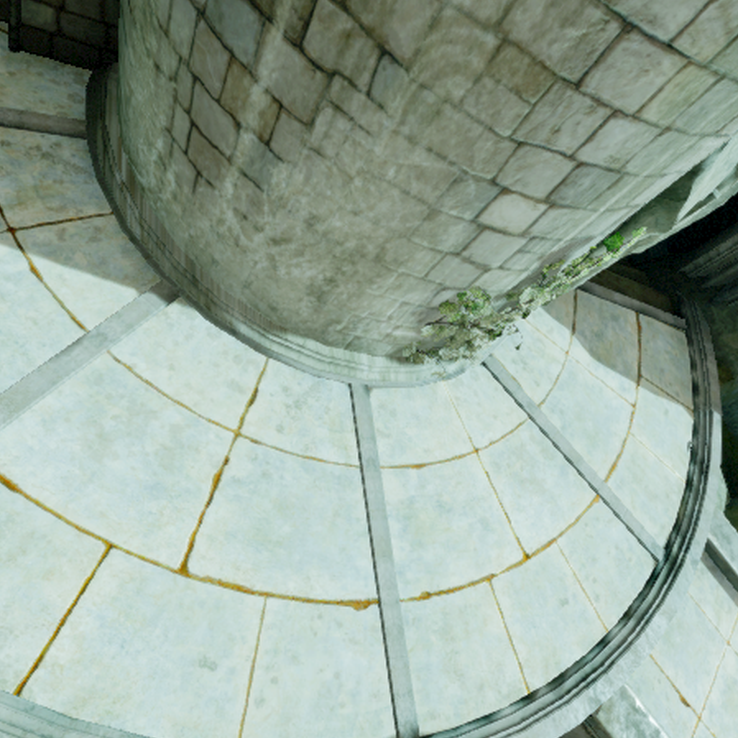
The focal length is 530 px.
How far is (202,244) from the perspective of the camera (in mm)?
5434

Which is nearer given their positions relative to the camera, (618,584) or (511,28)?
(511,28)

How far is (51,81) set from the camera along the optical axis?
6.12m

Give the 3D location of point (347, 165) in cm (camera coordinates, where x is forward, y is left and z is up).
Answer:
(409, 17, 148)

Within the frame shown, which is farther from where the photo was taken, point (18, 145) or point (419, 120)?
point (18, 145)

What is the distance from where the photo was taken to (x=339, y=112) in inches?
150

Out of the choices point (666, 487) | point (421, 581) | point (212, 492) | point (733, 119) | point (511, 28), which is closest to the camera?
point (511, 28)

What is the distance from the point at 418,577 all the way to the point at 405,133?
4192 mm

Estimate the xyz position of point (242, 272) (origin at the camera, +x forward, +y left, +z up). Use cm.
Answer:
(540, 129, 94)

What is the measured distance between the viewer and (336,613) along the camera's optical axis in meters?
4.90

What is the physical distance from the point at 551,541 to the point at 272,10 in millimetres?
6053

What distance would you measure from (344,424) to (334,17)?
3.69m

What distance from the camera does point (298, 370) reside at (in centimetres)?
592

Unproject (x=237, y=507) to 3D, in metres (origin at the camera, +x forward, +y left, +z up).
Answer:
(4.94, 1.28, -1.36)

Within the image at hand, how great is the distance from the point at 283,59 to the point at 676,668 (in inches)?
318

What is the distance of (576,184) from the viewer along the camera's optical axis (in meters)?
4.14

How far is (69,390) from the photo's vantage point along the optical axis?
4.73 m

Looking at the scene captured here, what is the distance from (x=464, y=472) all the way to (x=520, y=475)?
882mm

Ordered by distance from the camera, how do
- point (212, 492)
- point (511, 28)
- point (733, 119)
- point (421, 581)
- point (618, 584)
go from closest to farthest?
point (511, 28) < point (733, 119) < point (212, 492) < point (421, 581) < point (618, 584)

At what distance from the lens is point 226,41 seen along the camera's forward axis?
3897 mm

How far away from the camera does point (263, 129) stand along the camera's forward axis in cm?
417

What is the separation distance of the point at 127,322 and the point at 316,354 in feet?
6.46
